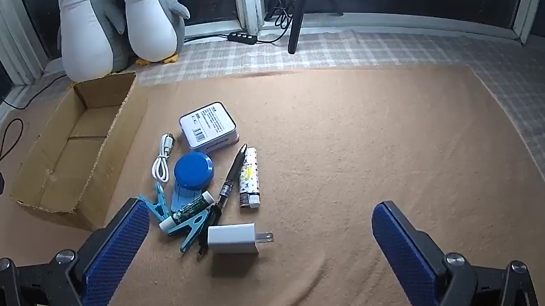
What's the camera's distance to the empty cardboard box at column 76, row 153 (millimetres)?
379
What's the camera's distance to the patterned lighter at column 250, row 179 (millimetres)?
311
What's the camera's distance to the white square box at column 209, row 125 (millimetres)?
361
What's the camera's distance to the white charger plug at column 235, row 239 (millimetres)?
238
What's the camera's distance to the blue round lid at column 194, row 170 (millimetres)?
316
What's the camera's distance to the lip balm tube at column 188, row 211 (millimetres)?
281
